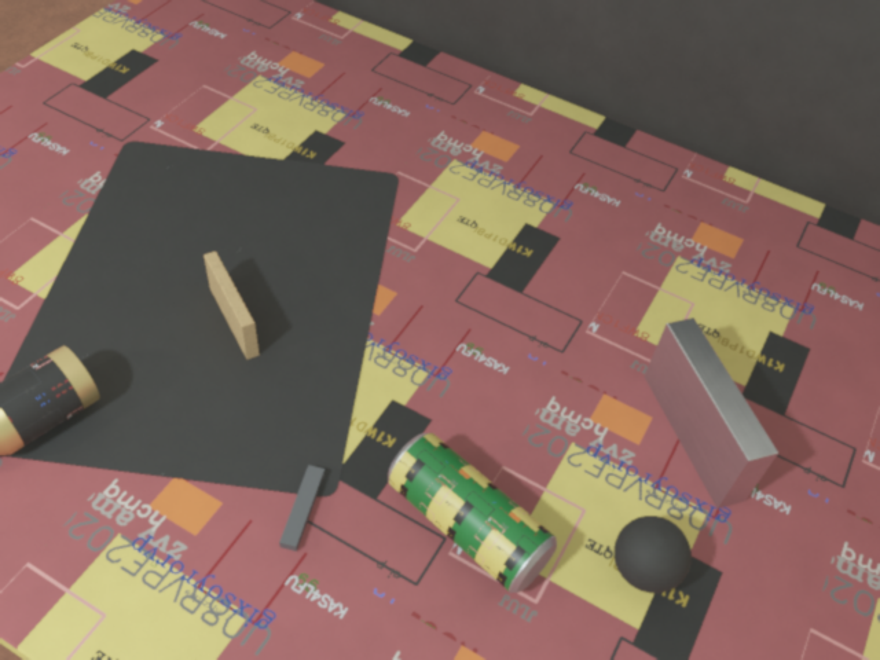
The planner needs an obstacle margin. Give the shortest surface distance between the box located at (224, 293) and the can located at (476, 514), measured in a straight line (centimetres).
17.6 centimetres
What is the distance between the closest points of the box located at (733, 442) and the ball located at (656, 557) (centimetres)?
6.0 centimetres
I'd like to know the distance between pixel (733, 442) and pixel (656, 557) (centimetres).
11.4 centimetres
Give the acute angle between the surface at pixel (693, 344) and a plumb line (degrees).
90 degrees
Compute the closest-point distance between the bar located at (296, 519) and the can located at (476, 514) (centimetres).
5.4 centimetres
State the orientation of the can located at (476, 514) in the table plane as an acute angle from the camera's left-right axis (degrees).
43 degrees
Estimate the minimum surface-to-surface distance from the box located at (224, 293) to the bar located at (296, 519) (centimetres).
12.7 centimetres
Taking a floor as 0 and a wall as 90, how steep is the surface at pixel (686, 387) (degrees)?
90 degrees
